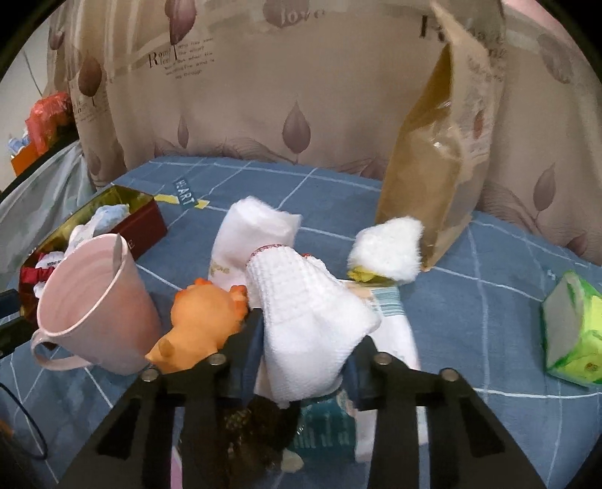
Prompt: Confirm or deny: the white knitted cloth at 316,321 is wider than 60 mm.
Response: no

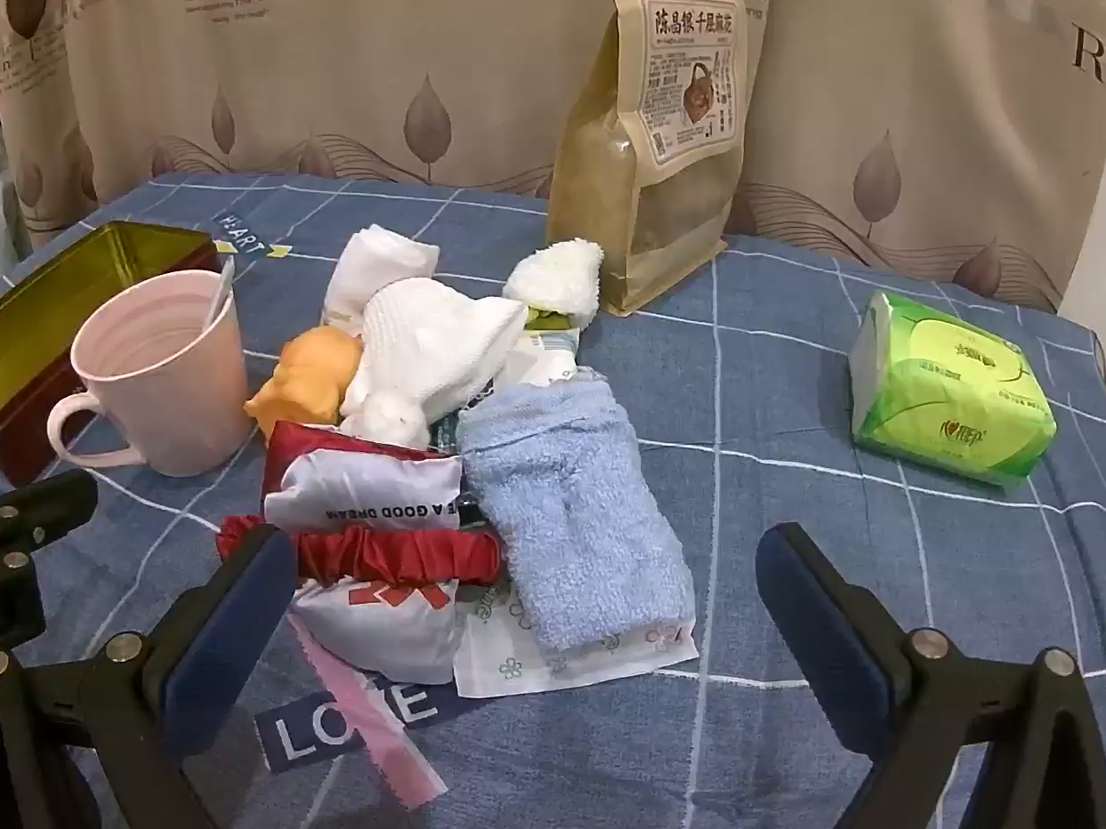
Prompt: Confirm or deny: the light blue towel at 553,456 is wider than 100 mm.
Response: no

